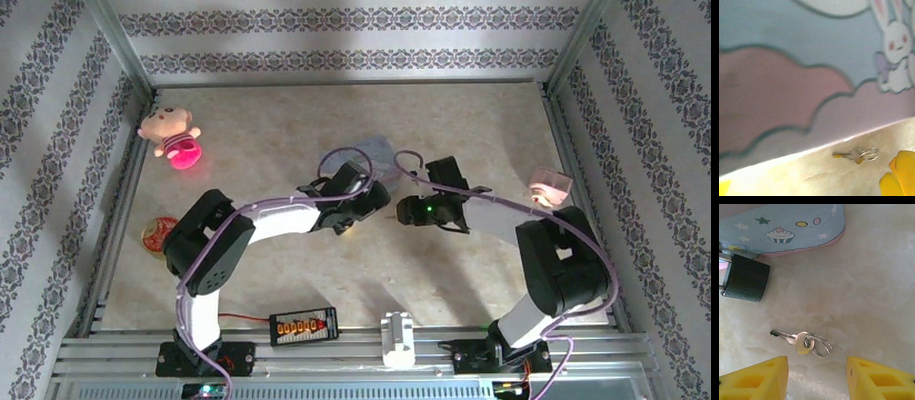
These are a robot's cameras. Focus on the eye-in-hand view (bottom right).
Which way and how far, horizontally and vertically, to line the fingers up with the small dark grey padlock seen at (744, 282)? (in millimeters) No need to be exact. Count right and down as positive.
(-55, -35)

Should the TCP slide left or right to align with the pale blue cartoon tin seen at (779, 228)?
left

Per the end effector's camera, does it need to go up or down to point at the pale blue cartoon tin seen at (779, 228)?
up

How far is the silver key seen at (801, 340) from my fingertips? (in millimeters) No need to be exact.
32

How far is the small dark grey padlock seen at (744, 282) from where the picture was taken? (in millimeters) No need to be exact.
117

